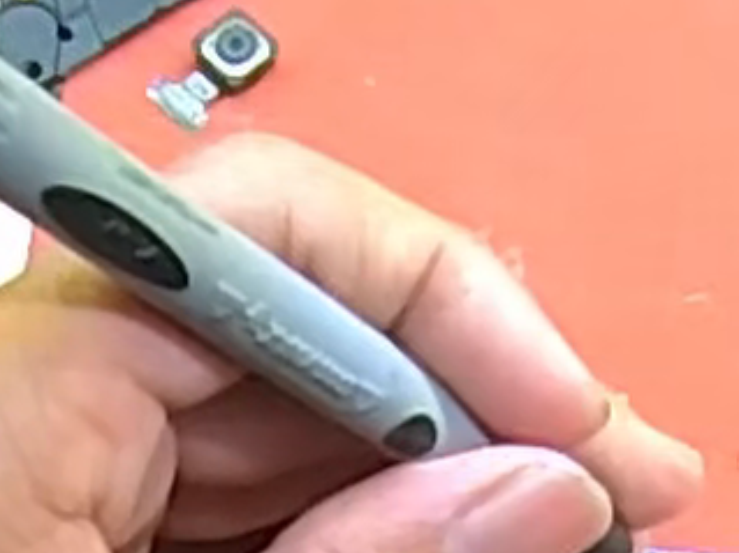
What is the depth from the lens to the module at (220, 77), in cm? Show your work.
Opposite edges: (168, 119), (262, 25)
Actual span parallel to the image plane ≈ 2.0 cm
Span in the image = √((262 - 168)² + (119 - 25)²) = 133 px
Focal length ≈ 1760 px
Depth = focal length × actual span / span in the image = 1760 × 2.0 / 133 = 26.5 cm
